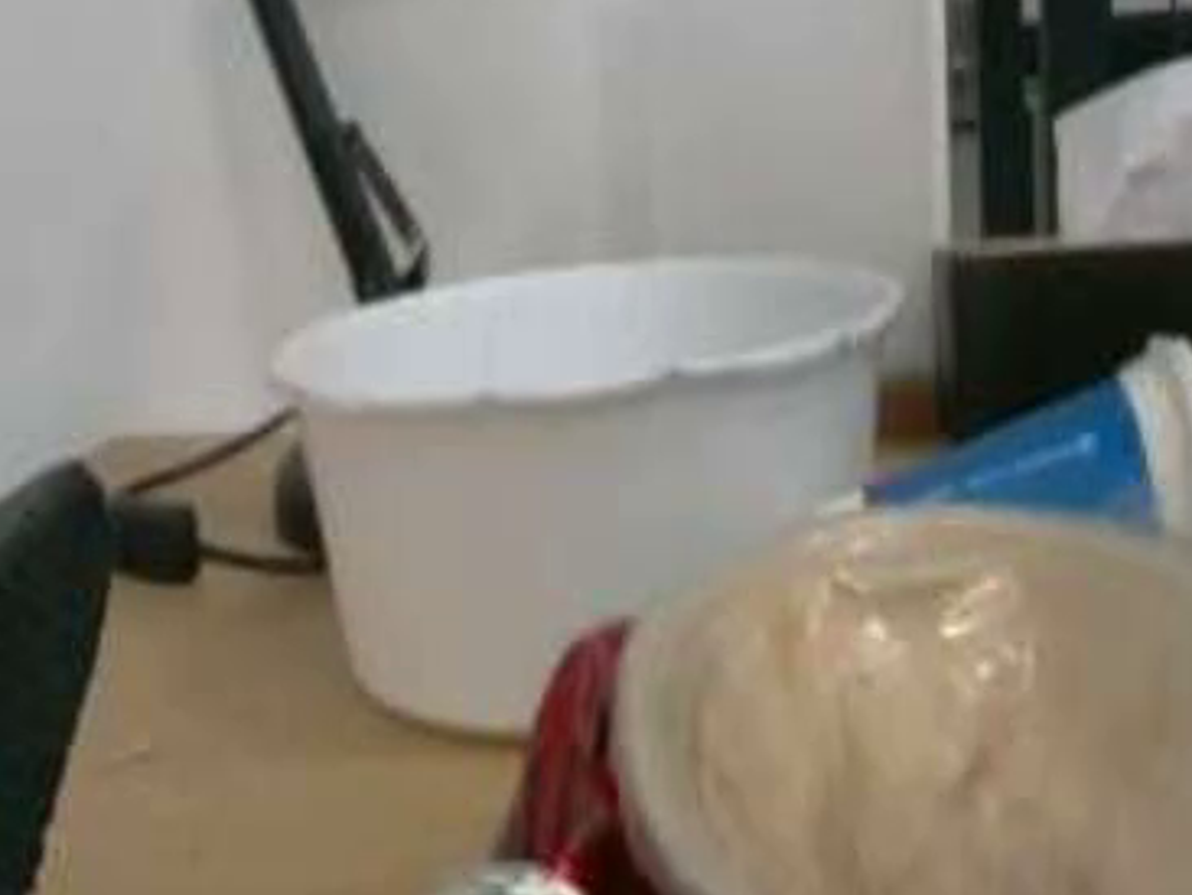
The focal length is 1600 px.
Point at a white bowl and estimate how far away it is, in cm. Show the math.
Location: (539, 454)
Opposite edges: (331, 549), (875, 403)
Apparent span = sqrt((875 - 331)**2 + (549 - 403)**2) = 563 px
True span ~ 17.7 cm
Distance from the camera = focal length * true span / apparent span = 1600 * 17.7 / 563 = 50.3 cm
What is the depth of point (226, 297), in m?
0.92
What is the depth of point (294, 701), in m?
0.55
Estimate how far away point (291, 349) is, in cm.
57.0
